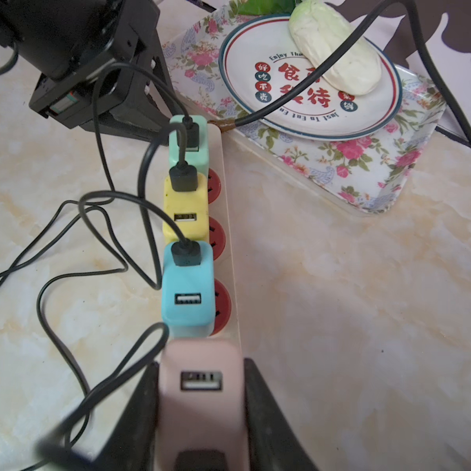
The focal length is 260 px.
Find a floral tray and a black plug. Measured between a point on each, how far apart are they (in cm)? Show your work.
Floral tray: at (362, 169), depth ≈ 26.3 cm
Black plug: at (186, 254), depth ≈ 12.4 cm
Offset across the image ≈ 18.0 cm
Depth offset = 26.3 - 12.4 = 13.9 cm
Distance = √(offset across the image² + depth offset²) = √(18.0² + 13.9²) = 22.7 cm
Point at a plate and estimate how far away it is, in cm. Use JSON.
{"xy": [262, 62], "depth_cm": 32.1}
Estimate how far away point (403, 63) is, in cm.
31.6
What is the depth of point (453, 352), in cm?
19.4
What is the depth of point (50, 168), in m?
0.255
